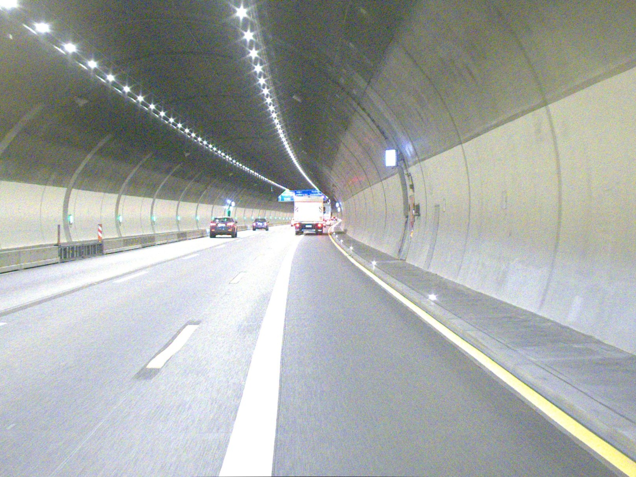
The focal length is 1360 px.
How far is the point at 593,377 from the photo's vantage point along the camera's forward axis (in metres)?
12.6

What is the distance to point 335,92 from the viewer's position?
53.3m

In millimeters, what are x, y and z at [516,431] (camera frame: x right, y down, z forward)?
(1447, 1401, 9976)

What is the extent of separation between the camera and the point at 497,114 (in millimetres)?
24527

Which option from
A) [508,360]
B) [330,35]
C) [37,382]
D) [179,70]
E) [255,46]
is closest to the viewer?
[37,382]

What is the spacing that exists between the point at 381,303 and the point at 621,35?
1074cm

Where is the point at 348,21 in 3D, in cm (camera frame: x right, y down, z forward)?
(74, -529, 3342)

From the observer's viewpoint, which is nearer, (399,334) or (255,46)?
(399,334)

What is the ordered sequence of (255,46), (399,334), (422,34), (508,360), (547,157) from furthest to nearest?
(255,46) > (422,34) > (547,157) > (399,334) > (508,360)

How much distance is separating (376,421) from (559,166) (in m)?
10.5

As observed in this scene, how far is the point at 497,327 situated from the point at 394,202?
43428 mm

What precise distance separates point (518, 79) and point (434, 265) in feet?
53.6

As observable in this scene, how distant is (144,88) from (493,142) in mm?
38885

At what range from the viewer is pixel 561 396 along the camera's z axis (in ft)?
37.9

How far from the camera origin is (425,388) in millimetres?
12399

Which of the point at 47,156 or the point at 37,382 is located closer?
the point at 37,382

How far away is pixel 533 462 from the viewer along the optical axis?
28.6 feet

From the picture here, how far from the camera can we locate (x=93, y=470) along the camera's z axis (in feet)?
26.5

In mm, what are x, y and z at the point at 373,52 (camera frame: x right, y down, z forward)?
(1439, -4753, 35097)

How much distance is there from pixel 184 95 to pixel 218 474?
65193mm

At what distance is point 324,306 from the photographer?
23545 millimetres

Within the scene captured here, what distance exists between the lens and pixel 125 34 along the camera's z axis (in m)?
48.4

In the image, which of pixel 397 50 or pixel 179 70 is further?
pixel 179 70
